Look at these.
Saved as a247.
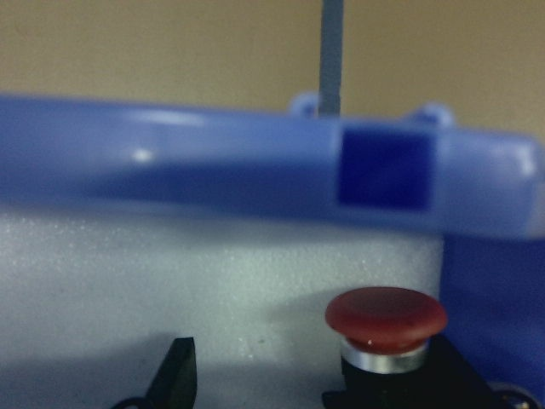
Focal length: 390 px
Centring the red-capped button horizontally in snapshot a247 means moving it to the left.
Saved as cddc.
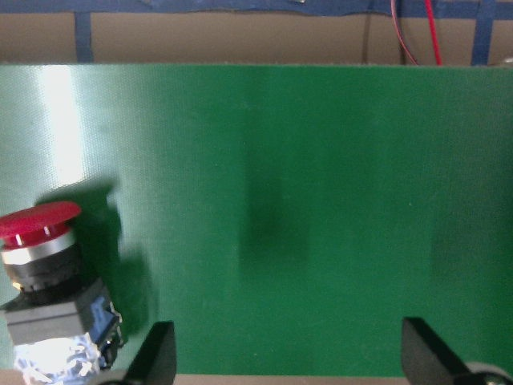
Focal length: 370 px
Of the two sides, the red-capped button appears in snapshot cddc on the left.
